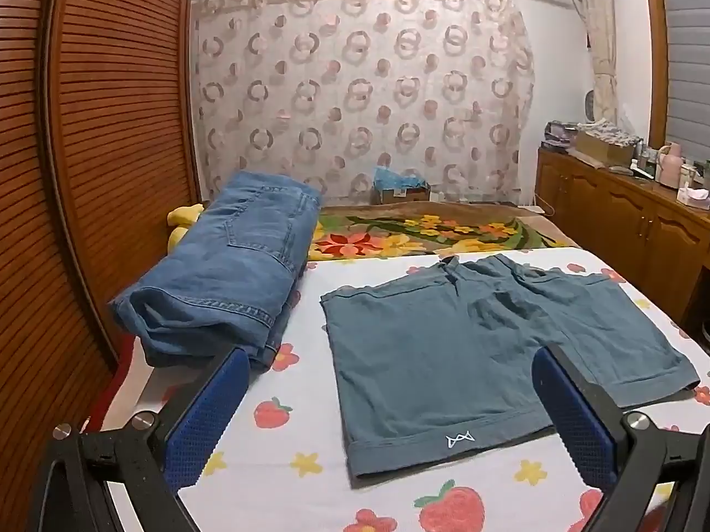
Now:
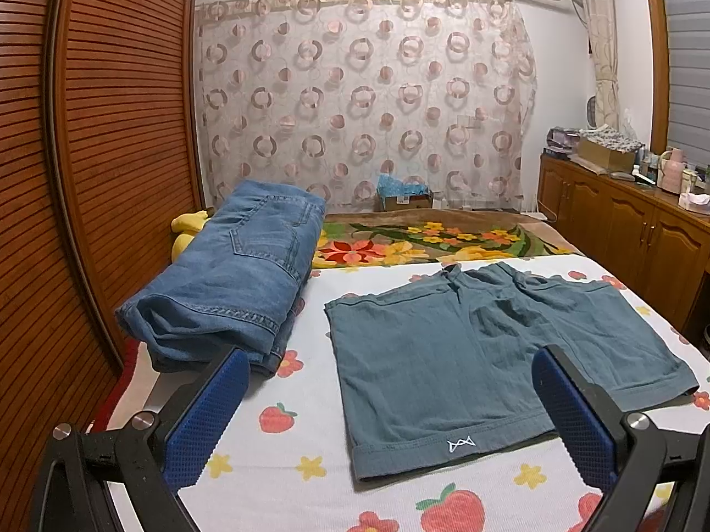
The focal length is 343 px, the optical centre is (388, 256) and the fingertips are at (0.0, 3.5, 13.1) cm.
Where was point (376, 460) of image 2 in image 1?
[373, 456]
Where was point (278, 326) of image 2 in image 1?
[273, 319]
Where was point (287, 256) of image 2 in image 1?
[282, 248]
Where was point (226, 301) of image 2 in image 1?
[220, 293]
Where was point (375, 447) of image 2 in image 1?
[372, 443]
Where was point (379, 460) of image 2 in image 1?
[376, 457]
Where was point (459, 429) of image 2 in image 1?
[457, 424]
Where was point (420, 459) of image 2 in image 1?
[417, 455]
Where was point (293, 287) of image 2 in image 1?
[288, 280]
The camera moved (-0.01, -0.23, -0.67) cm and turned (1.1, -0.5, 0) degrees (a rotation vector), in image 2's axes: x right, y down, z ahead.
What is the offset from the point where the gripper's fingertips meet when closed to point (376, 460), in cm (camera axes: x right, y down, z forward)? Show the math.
Match in image 1: (373, 456)
Lens distortion: too large to triangulate
Depth by eye ≈ 22.4 cm
Right of the camera ≈ -0.9 cm
Down from the camera ≈ 15.3 cm
From the fingertips = (right, down, depth) - fingertips = (-0.9, 15.3, 22.4) - (0.0, 3.5, 13.1) = (-0.9, 11.8, 9.3) cm
Between the fingers? no
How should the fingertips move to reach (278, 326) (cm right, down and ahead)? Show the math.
Match in image 1: (273, 319)
Lens distortion: small
With the camera's turn undone = (273, 319) rotated by (-1.1, 0.5, 0) degrees = (276, 326)
Shift in x = 276 - 278 = -2 px, too small to triangulate
Depth by eye ≈ 31.9 cm
Right of the camera ≈ -10.8 cm
Down from the camera ≈ 6.9 cm
From the fingertips = (right, down, depth) - fingertips = (-10.8, 6.9, 31.9) - (0.0, 3.5, 13.1) = (-10.8, 3.4, 18.8) cm
Between the fingers? no
